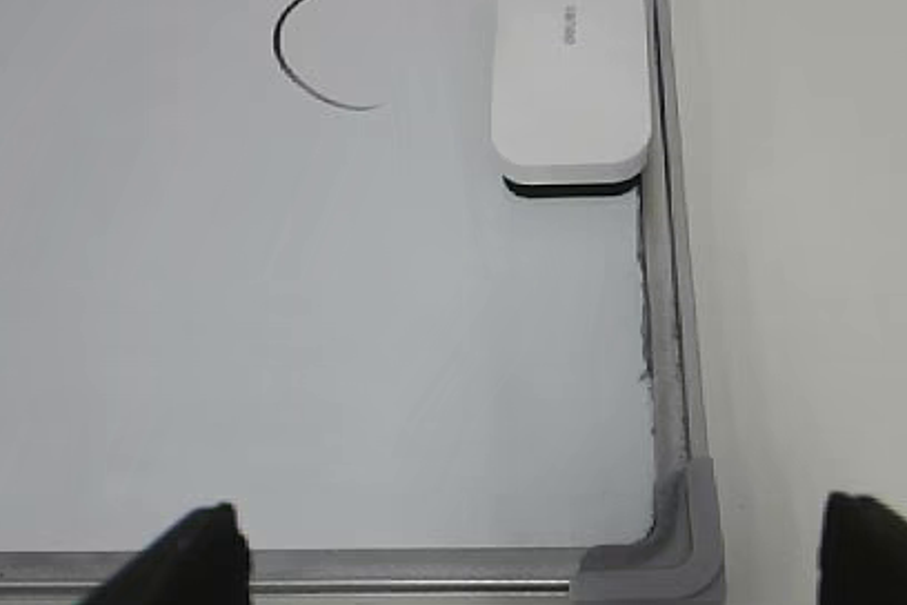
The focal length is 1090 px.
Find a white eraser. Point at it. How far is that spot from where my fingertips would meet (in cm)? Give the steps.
Where the fingertips would meet: at (528, 575), depth ~ 12.1 cm
White eraser: at (570, 118), depth ~ 43.1 cm
Forward = object depth - fingertip depth = 43.1 - 12.1 = 31.0 cm
Right of the fingertips ~ 1.4 cm
Down from the fingertips ~ -11.5 cm
Distance = sqrt(forward**2 + right**2 + down**2) = sqrt(31.0**2 + 1.4**2 + (-11.5)**2) = 33.1 cm
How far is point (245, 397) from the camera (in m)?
0.382
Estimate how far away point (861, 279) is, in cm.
40.0
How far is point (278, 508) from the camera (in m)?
0.356
